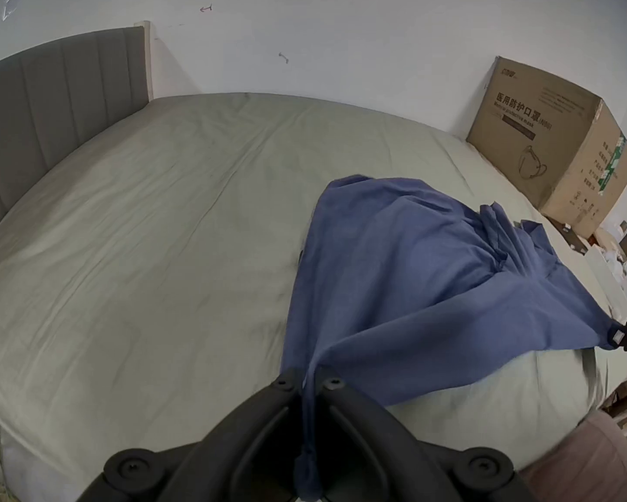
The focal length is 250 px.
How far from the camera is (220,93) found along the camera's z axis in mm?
857

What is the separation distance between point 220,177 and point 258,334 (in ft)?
0.916

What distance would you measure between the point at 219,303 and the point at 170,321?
52mm

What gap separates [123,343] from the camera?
0.575 feet

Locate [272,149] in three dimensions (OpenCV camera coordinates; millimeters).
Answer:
(-84, -210, 477)

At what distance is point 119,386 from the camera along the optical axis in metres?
0.148

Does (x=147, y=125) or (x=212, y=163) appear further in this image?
(x=147, y=125)

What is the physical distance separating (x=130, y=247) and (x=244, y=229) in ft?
0.491

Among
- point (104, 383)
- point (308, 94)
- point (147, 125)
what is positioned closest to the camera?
point (104, 383)

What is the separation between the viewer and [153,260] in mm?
246

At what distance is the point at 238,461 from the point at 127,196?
0.419m

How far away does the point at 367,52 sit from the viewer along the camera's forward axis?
2.578 feet

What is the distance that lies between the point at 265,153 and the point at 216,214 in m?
0.209

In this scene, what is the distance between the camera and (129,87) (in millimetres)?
623

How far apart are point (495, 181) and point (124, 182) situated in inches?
38.70

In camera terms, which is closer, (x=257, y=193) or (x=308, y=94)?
(x=257, y=193)

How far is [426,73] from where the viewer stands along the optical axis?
2.714ft

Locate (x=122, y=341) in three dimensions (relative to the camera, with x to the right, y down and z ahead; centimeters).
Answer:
(-18.0, 8.2, 17.6)

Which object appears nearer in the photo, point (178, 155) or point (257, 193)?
point (257, 193)

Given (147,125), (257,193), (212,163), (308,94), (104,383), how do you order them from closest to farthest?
(104,383)
(257,193)
(212,163)
(147,125)
(308,94)

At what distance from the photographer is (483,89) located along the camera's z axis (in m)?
0.835

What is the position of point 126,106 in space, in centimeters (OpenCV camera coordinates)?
(-68.6, -55.4, 64.5)

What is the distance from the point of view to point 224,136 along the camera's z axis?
50.9cm
